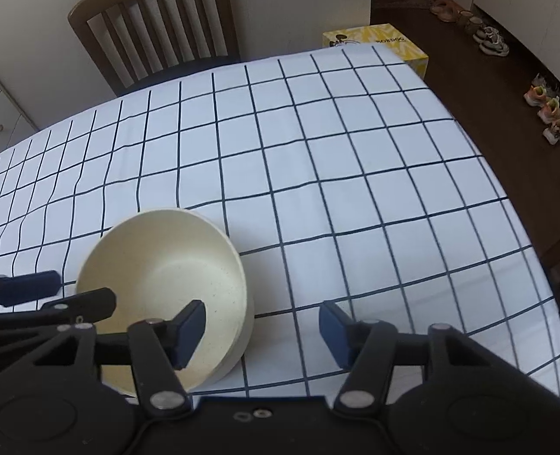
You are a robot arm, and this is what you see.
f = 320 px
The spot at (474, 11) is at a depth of 157 centimetres.
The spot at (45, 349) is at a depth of 7 centimetres.
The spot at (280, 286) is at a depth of 22 centimetres.
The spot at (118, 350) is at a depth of 8 centimetres.
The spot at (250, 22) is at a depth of 87 centimetres.
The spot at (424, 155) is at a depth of 26 centimetres.
